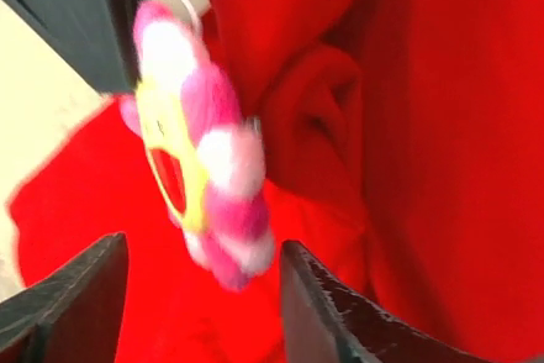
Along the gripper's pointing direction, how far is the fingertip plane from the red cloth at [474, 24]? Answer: Looks like 7.5 centimeters.
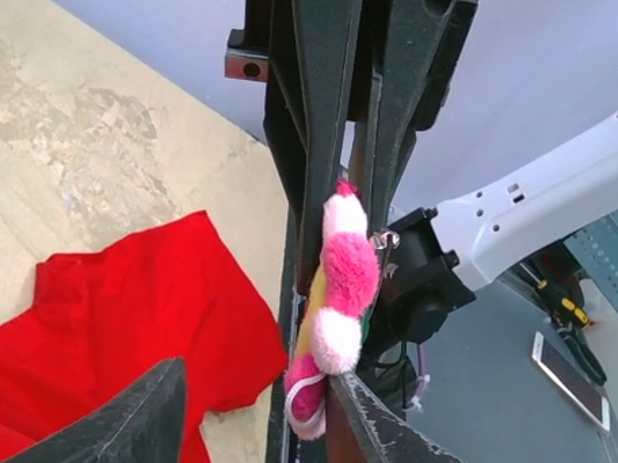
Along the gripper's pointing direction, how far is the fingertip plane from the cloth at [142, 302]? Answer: Looks like 20.1 centimeters.
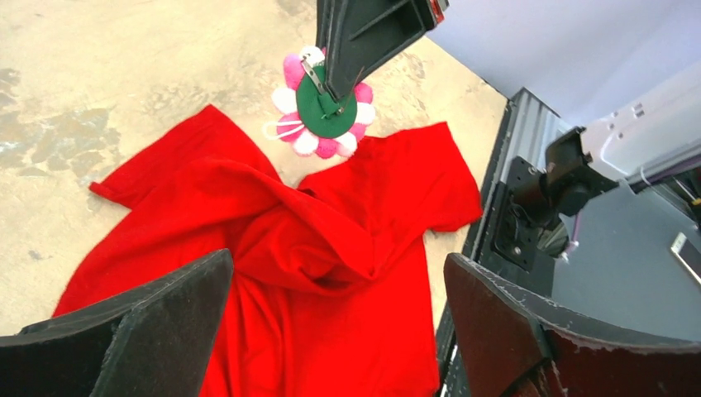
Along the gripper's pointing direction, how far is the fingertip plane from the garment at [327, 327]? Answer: Looks like 6.5 centimeters.
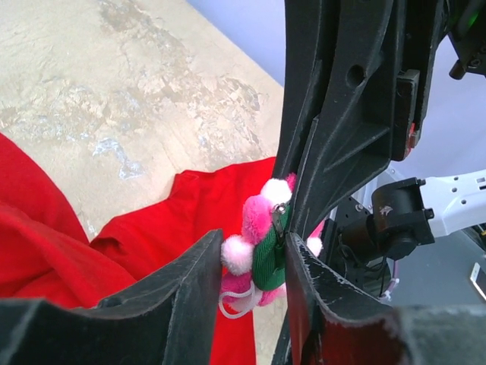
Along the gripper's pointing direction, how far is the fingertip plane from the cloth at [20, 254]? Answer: Looks like 4.2 centimeters.
